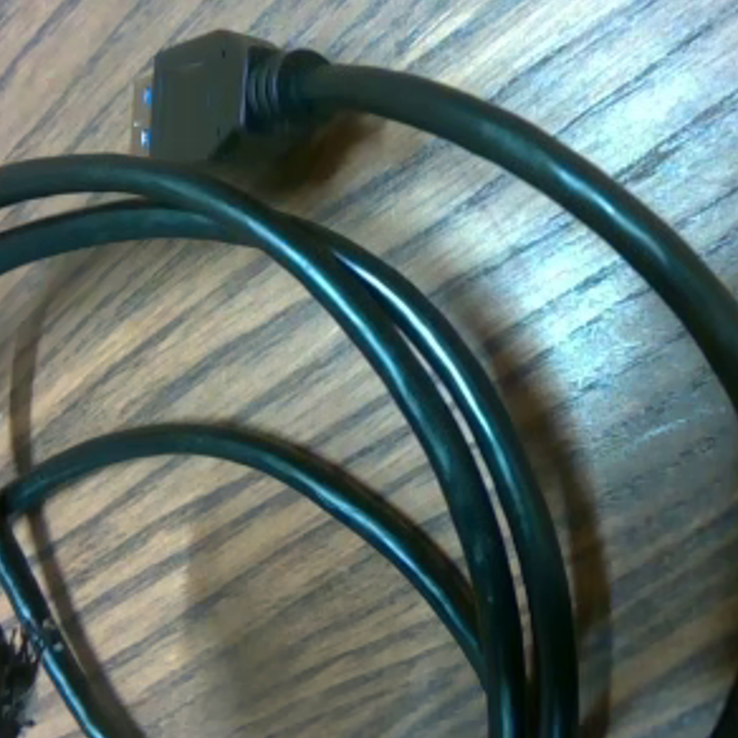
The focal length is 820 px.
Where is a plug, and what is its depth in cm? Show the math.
Position in the image: (223, 114)
Endpoints: (228, 31), (228, 160)
Size in the image = 160 - 31 = 129 px
Physical size ~ 1.6 cm
Distance from the camera = focal length * physical size / size in the image = 820 * 1.6 / 129 = 10.2 cm
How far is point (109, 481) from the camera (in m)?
0.13
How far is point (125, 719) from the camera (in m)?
0.14
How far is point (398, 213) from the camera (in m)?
0.11
